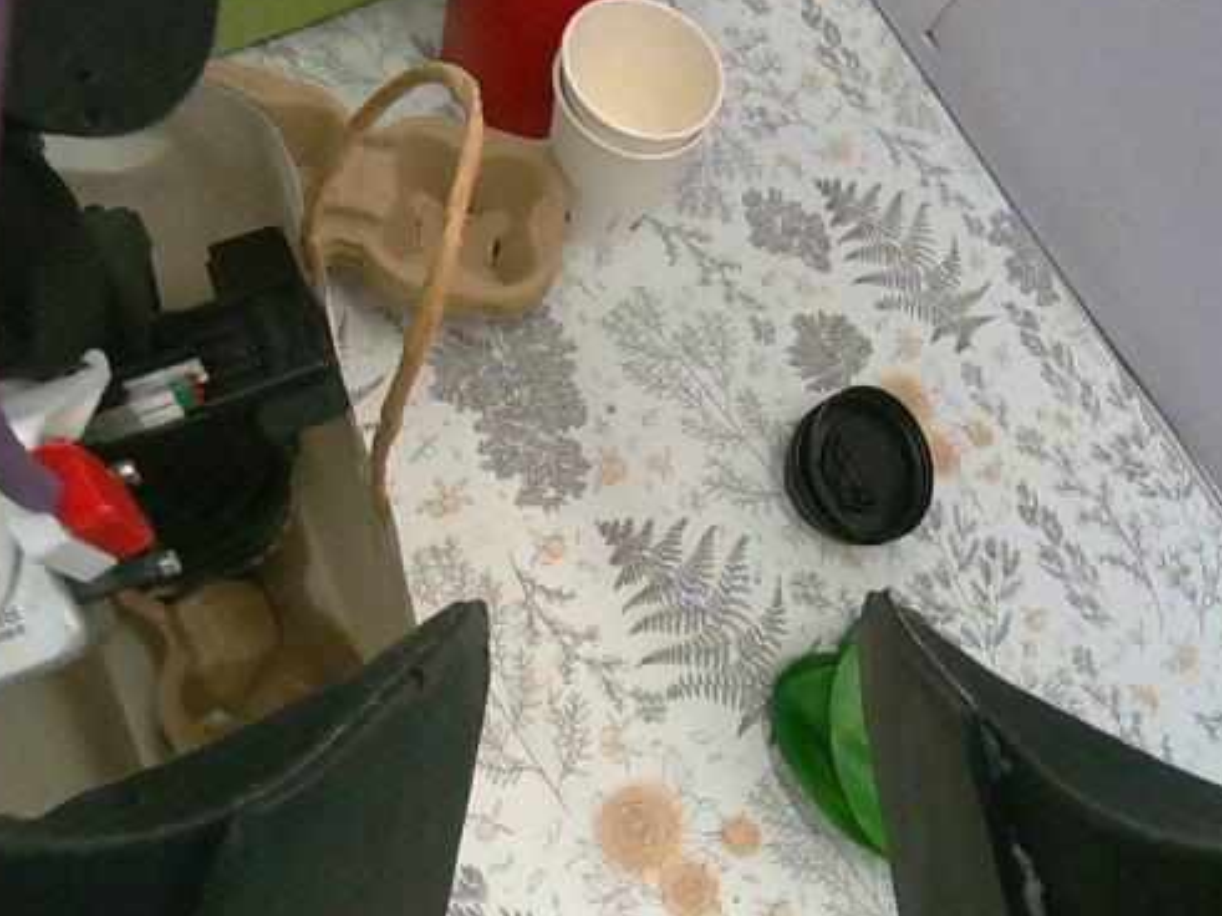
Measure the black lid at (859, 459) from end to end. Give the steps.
Actual size ~ 9.4 cm
Edges: (859, 387), (859, 543)
Size in the image = 543 - 387 = 156 px
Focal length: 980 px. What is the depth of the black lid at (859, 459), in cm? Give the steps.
Depth = focal length * actual size / size in the image = 980 * 9.4 / 156 = 59.1 cm
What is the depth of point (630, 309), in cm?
59.9
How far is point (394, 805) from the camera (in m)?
0.101
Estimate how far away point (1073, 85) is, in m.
0.674
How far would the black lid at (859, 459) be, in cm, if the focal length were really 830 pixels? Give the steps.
Depth = focal length * actual size / size in the image = 830 * 9.4 / 156 = 50.0 cm
